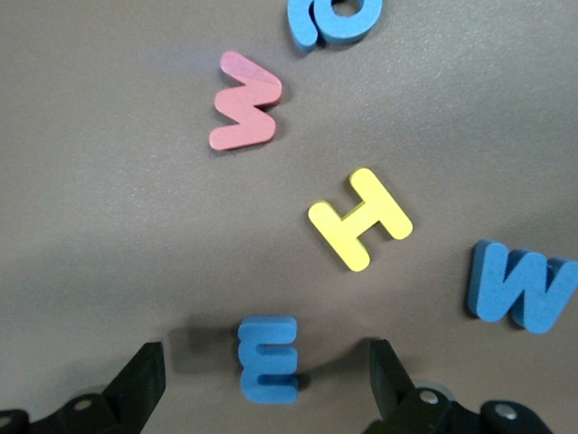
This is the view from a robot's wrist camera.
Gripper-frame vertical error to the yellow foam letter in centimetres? up 6.7 centimetres
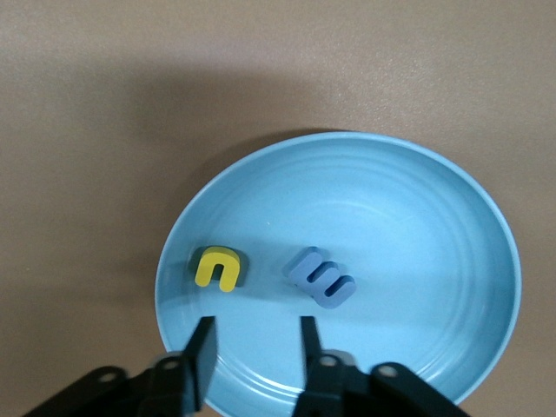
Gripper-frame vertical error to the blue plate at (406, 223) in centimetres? up 4.9 centimetres
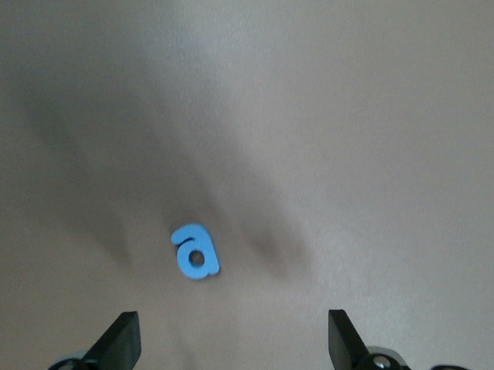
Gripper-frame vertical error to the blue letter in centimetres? up 3.1 centimetres
